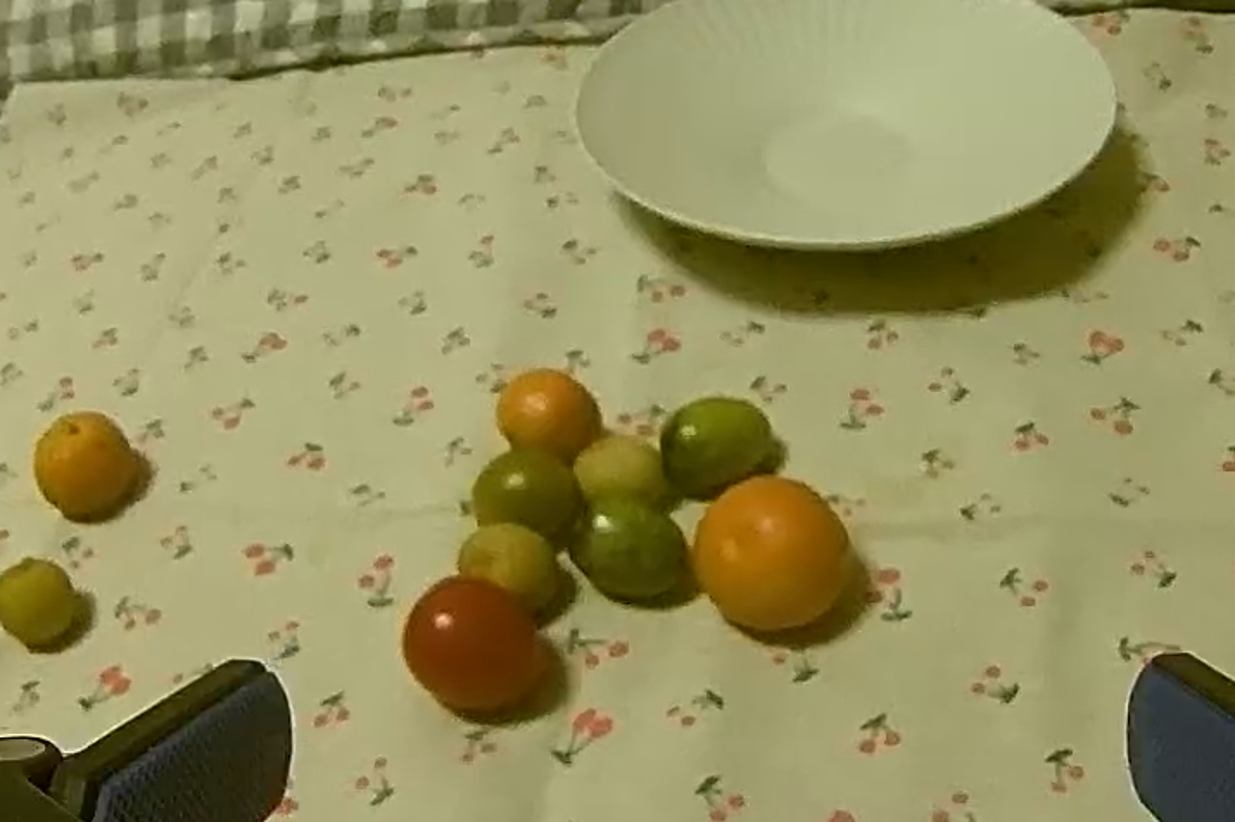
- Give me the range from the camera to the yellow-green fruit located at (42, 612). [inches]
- 14.0 in.
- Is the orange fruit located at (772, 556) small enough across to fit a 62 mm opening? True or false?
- True.
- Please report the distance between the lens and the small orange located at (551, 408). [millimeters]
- 384 mm.
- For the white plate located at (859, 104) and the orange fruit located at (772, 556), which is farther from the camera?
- The white plate.
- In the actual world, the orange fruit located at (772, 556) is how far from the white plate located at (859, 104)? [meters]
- 0.265 m.
